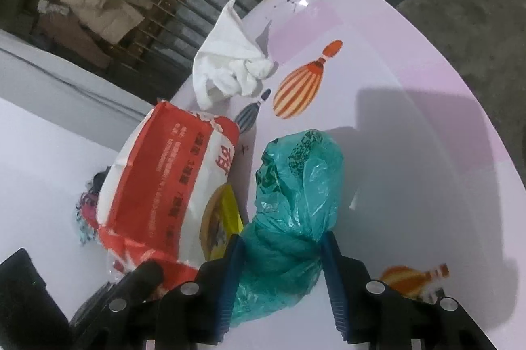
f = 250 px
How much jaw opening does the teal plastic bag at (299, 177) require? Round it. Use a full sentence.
The teal plastic bag at (299, 177) measures 4 centimetres across.
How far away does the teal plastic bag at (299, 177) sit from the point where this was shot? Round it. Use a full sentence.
Relative to the camera, the teal plastic bag at (299, 177) sits at a depth of 12 centimetres.
